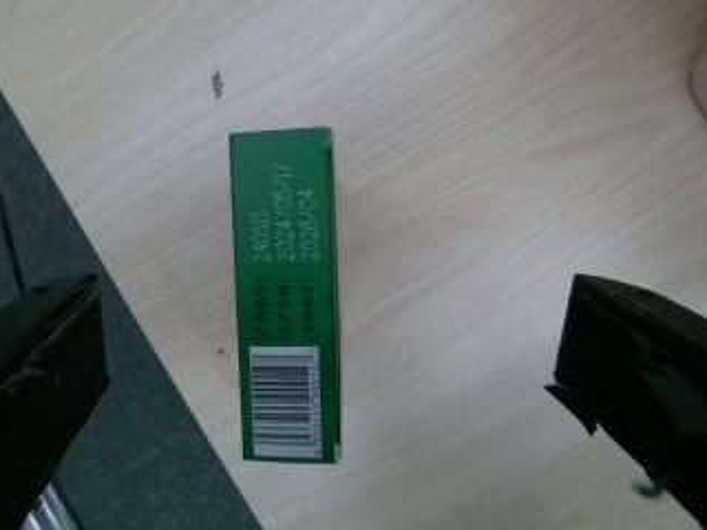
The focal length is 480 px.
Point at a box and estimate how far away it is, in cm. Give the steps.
Location: (281, 160)
Edges: (280, 132), (293, 460)
Span in pixels = √((293 - 280)² + (460 - 132)²) = 328 px
Actual span ≈ 8.9 cm
Depth = focal length × actual span / span in pixels = 480 × 8.9 / 328 = 13.0 cm
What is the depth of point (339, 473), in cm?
27.6
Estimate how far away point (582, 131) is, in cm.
25.1
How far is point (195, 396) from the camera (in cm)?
28.2
